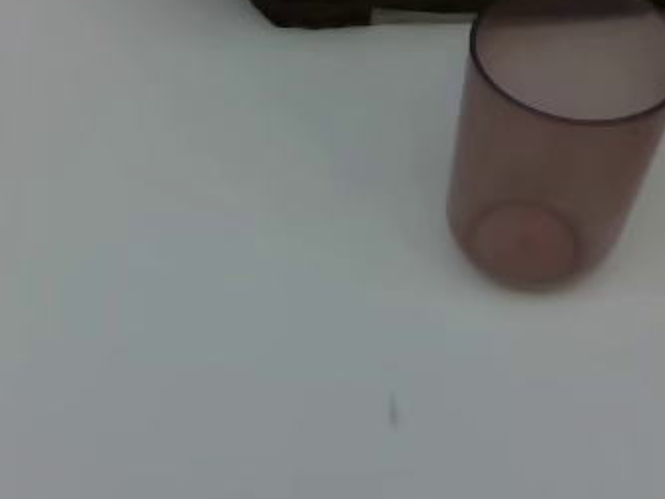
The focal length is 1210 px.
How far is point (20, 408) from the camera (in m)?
0.42
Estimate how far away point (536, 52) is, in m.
0.41
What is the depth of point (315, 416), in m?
0.42
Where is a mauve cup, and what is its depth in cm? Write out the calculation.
Position in the image: (580, 64)
Opposite edges: (465, 93), (645, 172)
Size in the image = √((645 − 465)² + (172 − 93)²) = 197 px
Actual size ≈ 6.5 cm
Depth = focal length × actual size / size in the image = 1210 × 6.5 / 197 = 39.9 cm
